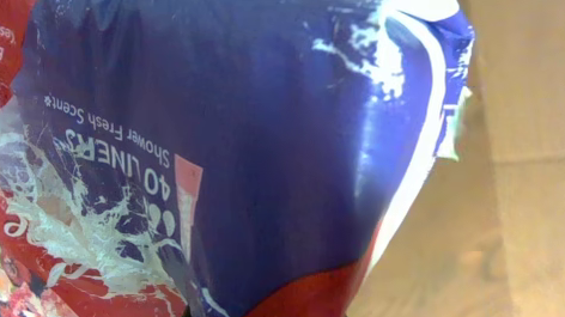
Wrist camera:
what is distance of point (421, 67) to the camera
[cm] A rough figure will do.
6 centimeters

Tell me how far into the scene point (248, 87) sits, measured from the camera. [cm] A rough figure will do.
6 centimeters

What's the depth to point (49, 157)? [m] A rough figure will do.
0.10 meters

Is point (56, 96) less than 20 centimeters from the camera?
yep

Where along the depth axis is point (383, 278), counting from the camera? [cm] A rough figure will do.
38 centimeters

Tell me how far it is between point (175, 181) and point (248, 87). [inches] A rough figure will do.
1 inch

